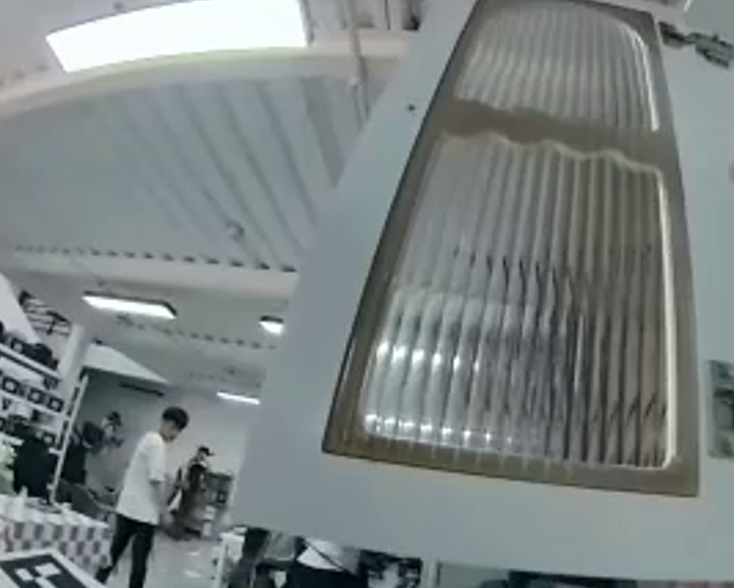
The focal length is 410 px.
Looking through the camera, the surface at (x=685, y=6) is about 0.36 metres away.
The surface at (x=317, y=212) lies at roughly 2.86 metres from the camera.
The z-distance from the camera to the surface at (x=584, y=537) is 0.16 metres.
Along the camera's viewing axis, the surface at (x=221, y=328) is 4.73 metres out.
The depth at the surface at (x=380, y=4) is 1.54 metres.
